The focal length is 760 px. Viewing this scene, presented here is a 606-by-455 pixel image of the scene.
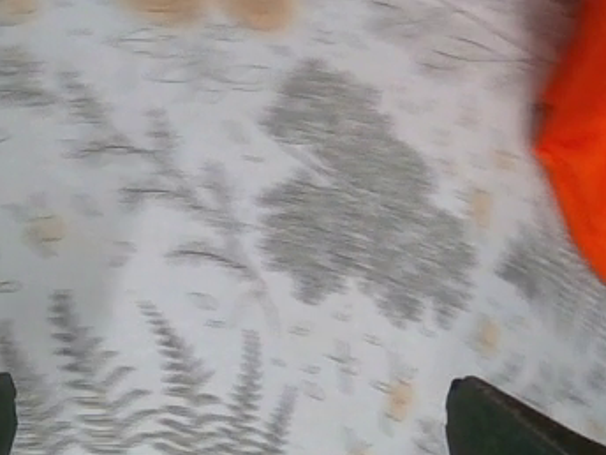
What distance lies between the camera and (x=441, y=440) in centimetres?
32.7

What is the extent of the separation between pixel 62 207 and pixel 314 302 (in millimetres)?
103

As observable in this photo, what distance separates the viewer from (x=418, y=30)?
0.327m

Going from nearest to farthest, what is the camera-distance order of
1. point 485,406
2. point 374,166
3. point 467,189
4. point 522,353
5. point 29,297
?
1. point 485,406
2. point 29,297
3. point 374,166
4. point 467,189
5. point 522,353

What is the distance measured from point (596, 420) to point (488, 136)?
0.552ft

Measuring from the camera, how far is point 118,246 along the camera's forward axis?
0.765ft

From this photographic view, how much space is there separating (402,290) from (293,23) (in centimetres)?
11.3

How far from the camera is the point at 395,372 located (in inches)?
12.19

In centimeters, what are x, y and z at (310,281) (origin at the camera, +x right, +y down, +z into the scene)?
(0.2, 2.0, 28.3)

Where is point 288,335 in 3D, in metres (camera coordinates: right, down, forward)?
(-0.006, 0.040, 0.275)

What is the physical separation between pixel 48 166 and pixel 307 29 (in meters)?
0.115

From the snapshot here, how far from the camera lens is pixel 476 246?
0.347 meters

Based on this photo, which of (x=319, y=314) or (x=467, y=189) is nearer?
(x=319, y=314)

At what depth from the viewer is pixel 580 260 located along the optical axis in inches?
15.73

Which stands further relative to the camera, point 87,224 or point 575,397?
point 575,397

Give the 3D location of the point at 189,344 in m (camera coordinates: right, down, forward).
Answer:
(-0.038, 0.039, 0.248)

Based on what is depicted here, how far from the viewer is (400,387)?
0.311 metres

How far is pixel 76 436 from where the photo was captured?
0.221 metres

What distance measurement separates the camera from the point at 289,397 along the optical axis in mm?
274

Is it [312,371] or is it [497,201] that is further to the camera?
[497,201]

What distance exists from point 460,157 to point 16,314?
207mm

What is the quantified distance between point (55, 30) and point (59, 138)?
32mm

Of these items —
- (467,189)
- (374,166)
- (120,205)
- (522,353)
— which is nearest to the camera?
(120,205)
